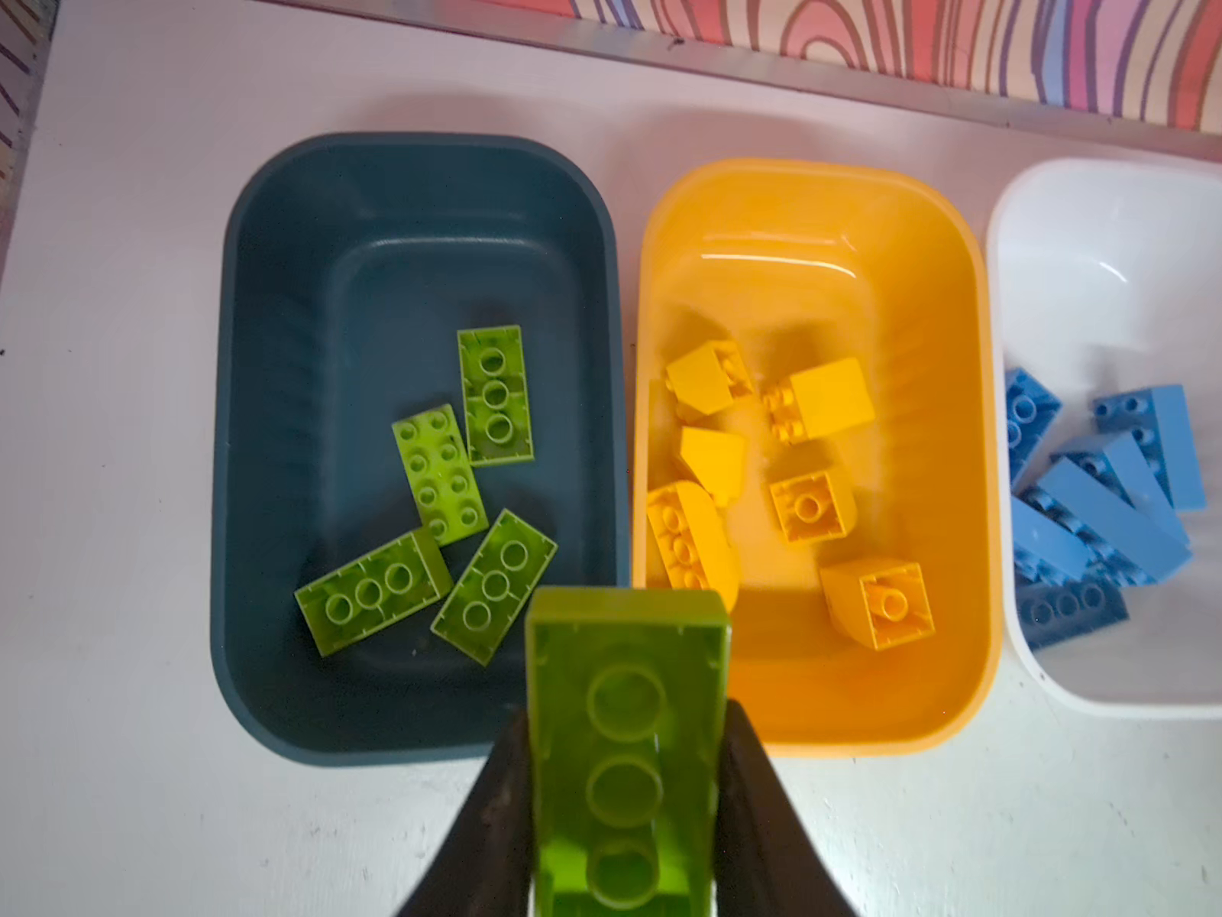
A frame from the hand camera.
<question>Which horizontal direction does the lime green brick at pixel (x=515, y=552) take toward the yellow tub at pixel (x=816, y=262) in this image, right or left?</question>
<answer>right</answer>
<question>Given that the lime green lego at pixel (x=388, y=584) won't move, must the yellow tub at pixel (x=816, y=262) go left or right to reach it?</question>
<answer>left</answer>
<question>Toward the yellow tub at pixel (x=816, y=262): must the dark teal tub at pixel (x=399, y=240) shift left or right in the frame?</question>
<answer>right</answer>
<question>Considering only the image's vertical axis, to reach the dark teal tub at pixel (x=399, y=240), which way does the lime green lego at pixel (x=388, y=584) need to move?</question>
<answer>up</answer>
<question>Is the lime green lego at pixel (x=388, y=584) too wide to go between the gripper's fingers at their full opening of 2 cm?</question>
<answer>yep</answer>
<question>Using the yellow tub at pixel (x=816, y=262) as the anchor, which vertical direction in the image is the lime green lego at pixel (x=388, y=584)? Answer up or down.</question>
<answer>down</answer>
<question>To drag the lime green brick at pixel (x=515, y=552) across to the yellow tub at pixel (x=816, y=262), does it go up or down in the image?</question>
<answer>up</answer>
